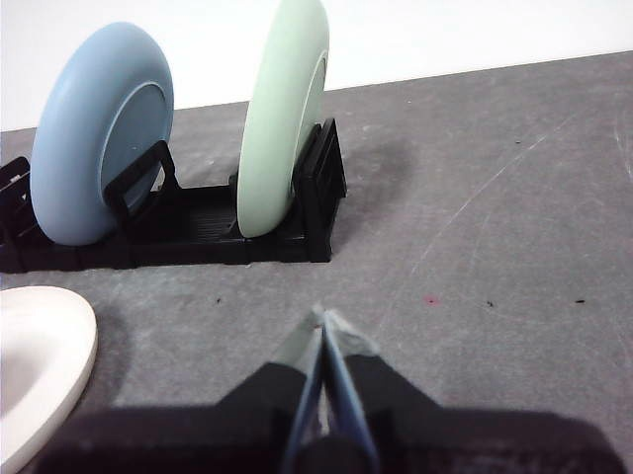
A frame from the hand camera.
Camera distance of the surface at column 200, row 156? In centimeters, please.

60.7 centimeters.

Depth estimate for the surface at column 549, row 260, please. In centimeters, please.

31.4 centimeters.

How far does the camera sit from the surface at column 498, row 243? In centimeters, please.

34.0 centimeters.

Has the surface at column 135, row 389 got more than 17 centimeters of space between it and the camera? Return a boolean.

True

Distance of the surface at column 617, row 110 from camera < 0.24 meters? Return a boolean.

False

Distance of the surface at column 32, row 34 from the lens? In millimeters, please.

794 millimeters.

